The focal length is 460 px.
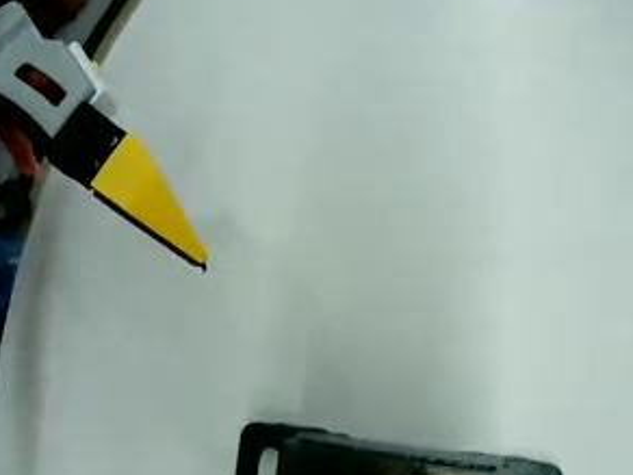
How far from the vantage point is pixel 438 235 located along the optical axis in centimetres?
20.4

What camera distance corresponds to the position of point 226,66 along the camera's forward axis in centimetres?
27.7

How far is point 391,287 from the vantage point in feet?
0.652

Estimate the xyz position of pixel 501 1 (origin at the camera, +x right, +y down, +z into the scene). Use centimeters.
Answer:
(11.2, -16.3, 25.8)

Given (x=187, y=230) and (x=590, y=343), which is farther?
(x=590, y=343)

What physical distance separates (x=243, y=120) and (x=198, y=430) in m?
0.165

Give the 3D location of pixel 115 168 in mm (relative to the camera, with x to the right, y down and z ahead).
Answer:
(-63, -24, 135)

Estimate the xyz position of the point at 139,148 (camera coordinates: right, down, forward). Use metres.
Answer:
(-0.056, -0.030, 0.137)

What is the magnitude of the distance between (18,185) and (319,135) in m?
1.392

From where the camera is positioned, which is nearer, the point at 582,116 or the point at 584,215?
the point at 584,215

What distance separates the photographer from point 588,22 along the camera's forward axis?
24.1 centimetres

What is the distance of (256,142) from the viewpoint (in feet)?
0.806

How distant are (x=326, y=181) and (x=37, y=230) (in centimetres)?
19.3

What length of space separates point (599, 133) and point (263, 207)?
0.179m

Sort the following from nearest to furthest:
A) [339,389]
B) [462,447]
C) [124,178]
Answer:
[124,178] < [462,447] < [339,389]

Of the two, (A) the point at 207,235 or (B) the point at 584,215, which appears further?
(A) the point at 207,235

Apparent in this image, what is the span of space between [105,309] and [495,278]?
0.197 metres

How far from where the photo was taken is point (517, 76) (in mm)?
231

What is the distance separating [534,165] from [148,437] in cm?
22.9

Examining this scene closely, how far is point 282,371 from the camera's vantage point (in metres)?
0.194

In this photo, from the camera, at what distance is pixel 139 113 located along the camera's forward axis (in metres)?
0.279

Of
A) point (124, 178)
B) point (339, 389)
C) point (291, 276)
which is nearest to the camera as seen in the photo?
point (124, 178)

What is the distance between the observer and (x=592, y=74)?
0.224m
